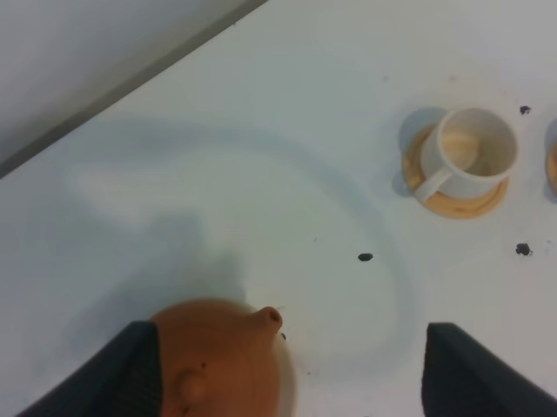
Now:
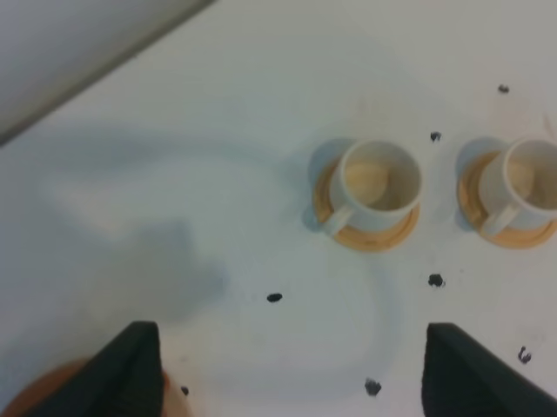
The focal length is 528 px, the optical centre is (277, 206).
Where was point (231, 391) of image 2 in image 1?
[324, 341]
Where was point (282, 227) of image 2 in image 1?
[372, 191]
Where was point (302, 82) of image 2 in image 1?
[393, 53]
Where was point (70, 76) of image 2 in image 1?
[168, 43]
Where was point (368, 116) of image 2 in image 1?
[458, 88]
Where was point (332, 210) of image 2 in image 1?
[422, 177]
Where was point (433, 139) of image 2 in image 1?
[523, 112]
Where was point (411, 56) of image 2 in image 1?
[501, 30]
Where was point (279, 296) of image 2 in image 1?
[370, 256]
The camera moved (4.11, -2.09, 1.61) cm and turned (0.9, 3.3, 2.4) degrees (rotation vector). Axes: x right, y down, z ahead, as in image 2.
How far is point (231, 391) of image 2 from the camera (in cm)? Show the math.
In image 1: (324, 341)
Lens distortion: small
With the camera's turn undone = (324, 341) rotated by (-0.9, -3.3, -2.4) degrees = (299, 348)
Shift in x = 299 - 231 = 68 px
Pixels from centre = 299 - 277 = 22 px
Depth = (focal length * move right - pixels from centre * move ahead) / shift = (528 * 4.11 - 22 * 1.61) / 68 = (2170.08 - 35.42) / 68 = 2134.66 / 68 = 31.4 cm
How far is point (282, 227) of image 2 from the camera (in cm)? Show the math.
In image 1: (372, 191)
Lens distortion: small
With the camera's turn undone = (372, 191) rotated by (-0.9, -3.3, -2.4) degrees = (340, 196)
Shift in x = 340 - 282 = 58 px
Pixels from centre = 340 - 277 = 63 px
Depth = (focal length * move right - pixels from centre * move ahead) / shift = (528 * 4.11 - 63 * 1.61) / 58 = (2170.08 - 101.43) / 58 = 2068.65 / 58 = 35.7 cm
